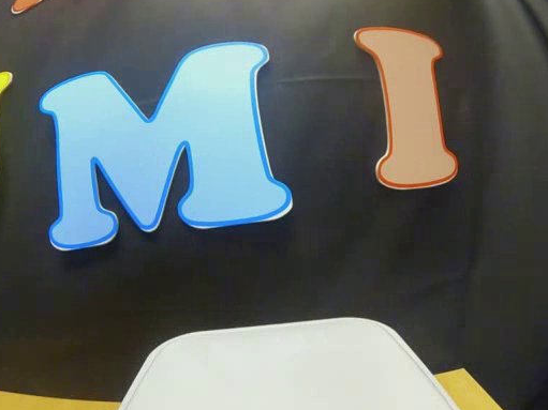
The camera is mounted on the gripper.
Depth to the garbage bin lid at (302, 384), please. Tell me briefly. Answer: The garbage bin lid at (302, 384) sits about 0.181 meters away.
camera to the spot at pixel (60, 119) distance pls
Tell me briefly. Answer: That's 0.445 meters.
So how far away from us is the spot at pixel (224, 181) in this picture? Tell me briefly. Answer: Somewhere near 0.457 meters.
